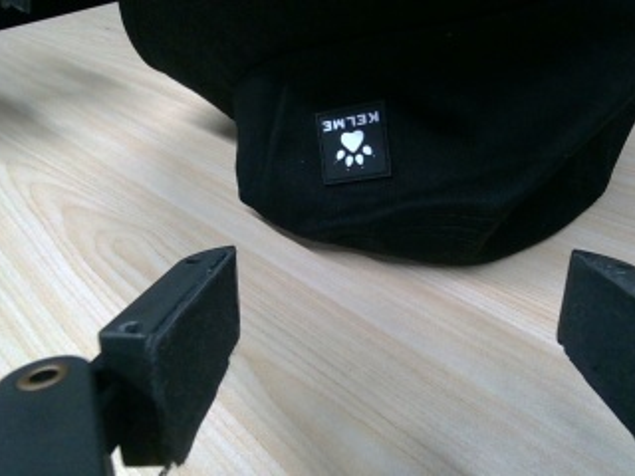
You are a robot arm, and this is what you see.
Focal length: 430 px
Of the pale wood-grain table at [64, 189] and the black fabric hat at [493, 110], nearest the camera position is the black fabric hat.
The Euclidean distance from the black fabric hat at [493, 110] to the small square black label at [354, 139] measures 5.6 centimeters.
As for the surface at [493, 415] and the small square black label at [354, 139], the farther away is the small square black label at [354, 139].
Between the surface at [562, 42] and the surface at [385, 254], the one that comes first in depth is the surface at [562, 42].
Along the camera's viewing axis, the surface at [318, 143] is 18.6 centimeters out.
The surface at [362, 70] appears at a camera distance of 17.3 centimeters.
In camera coordinates, the surface at [415, 86] has a depth of 16.7 centimeters.
